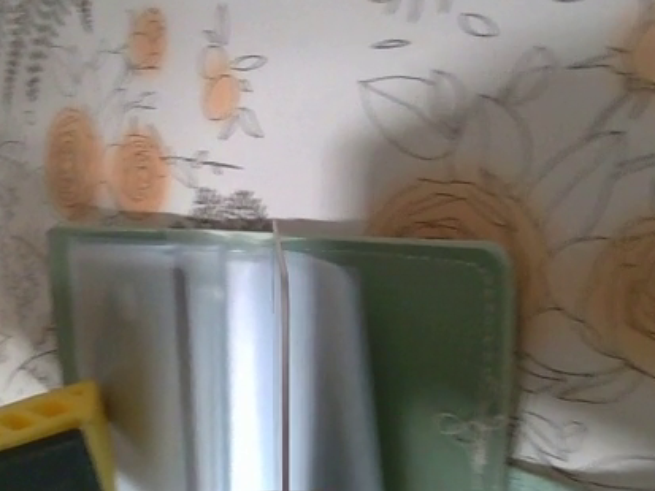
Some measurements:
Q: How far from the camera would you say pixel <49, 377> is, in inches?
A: 9.1 inches.
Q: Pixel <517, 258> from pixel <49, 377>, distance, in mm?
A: 190 millimetres.
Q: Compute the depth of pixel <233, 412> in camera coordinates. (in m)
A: 0.157 metres.
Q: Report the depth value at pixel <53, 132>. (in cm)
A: 22.1 centimetres.
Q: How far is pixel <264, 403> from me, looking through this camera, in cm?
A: 15.0 centimetres.
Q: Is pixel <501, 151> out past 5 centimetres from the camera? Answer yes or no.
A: Yes.
